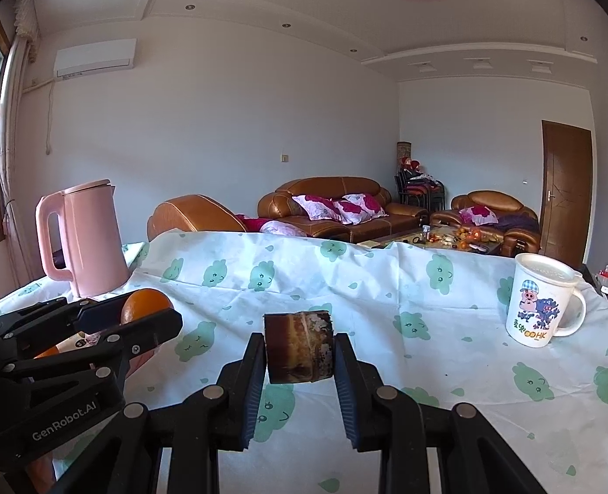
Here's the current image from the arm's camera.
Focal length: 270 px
Query: Quick sanity check: the pink kettle at 84,237 more than 10 inches out from the camera? (Y/N)
Result: Y
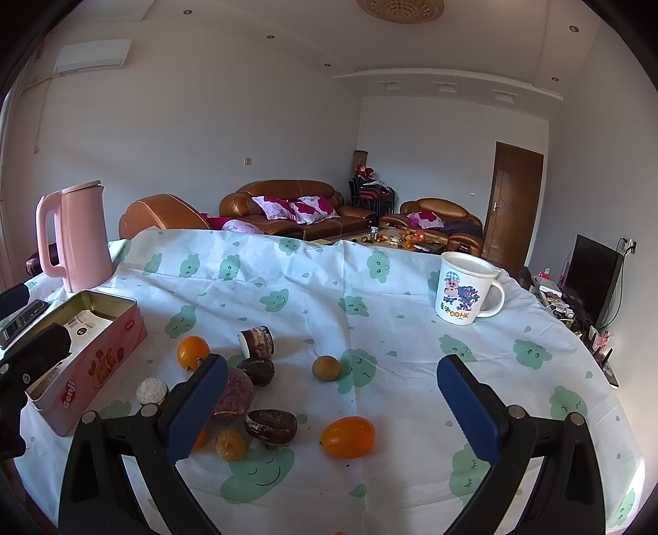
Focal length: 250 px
Query: Quick sanity check: the brownish round fruit at 325,368 more than 4.6 inches out from the camera? (Y/N)
Result: Y
